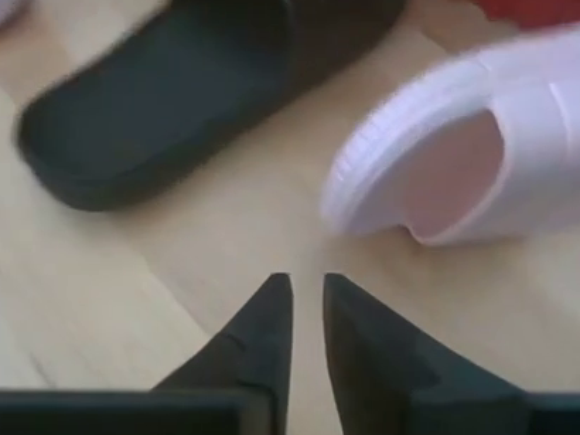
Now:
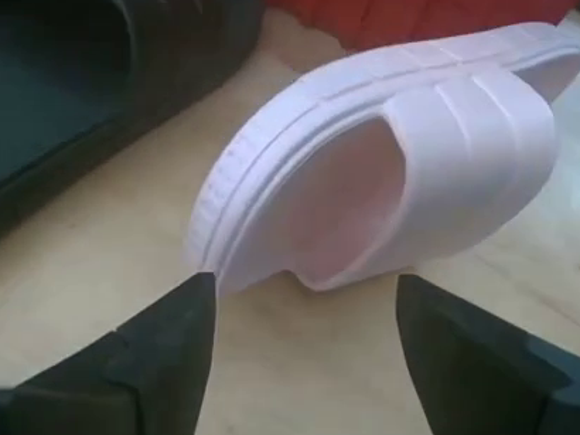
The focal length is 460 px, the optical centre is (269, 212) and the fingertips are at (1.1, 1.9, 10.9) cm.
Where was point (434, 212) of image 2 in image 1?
[528, 190]
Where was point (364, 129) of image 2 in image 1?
[473, 118]
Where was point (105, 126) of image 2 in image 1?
[265, 95]
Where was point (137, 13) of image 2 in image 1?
[298, 5]
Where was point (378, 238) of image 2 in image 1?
[475, 210]
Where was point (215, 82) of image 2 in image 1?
[360, 53]
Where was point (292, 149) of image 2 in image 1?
[407, 132]
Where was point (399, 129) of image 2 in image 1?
[502, 121]
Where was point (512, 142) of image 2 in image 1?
out of view
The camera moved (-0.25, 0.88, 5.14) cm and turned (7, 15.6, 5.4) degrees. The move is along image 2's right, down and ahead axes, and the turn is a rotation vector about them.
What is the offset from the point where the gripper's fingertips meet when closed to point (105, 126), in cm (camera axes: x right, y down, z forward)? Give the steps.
Match in image 1: (265, 95)
Lens distortion: small
Corrected for the turn = (265, 95) rotated by (-7, -15.6, -5.4) degrees = (129, 157)
Disparity in y = 157 - 126 = 31 px
Pixels from centre = 157 - 212 = -55 px
Depth = (focal length · move down - pixels from centre · move ahead) / disparity = (460 · 0.88 - (-55) · 5.14) / 31 = (404.8 - (-282.7)) / 31 = 687.5 / 31 = 22.2 cm
Right of the camera = (x - centre x) · depth / focal length = (105 - 269) · 22.2 / 460 = -7.9 cm
Down from the camera = (y - centre y) · depth / focal length = (126 - 212) · 22.2 / 460 = -4.2 cm
Offset = (right, down, depth) - fingertips = (-7.9, -4.2, 22.2) - (1.1, 1.9, 10.9) = (-9.0, -6.1, 11.3) cm
Between the fingers? no
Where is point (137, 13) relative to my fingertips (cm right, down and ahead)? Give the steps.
Match in image 1: (298, 5)
Lens distortion: small
Corrected for the turn = (298, 5) rotated by (-7, -15.6, -5.4) degrees = (156, 69)
Disparity in y = 69 - 13 = 56 px
Pixels from centre = 69 - 212 = -143 px
Depth = (focal length · move down - pixels from centre · move ahead) / disparity = (460 · 0.88 - (-143) · 5.14) / 56 = (404.8 - (-735.02)) / 56 = 1139.82 / 56 = 20.4 cm
Right of the camera = (x - centre x) · depth / focal length = (137 - 269) · 20.4 / 460 = -5.9 cm
Down from the camera = (y - centre y) · depth / focal length = (13 - 212) · 20.4 / 460 = -8.8 cm
Offset = (right, down, depth) - fingertips = (-5.9, -8.8, 20.4) - (1.1, 1.9, 10.9) = (-7.0, -10.7, 9.5) cm
Between the fingers? no
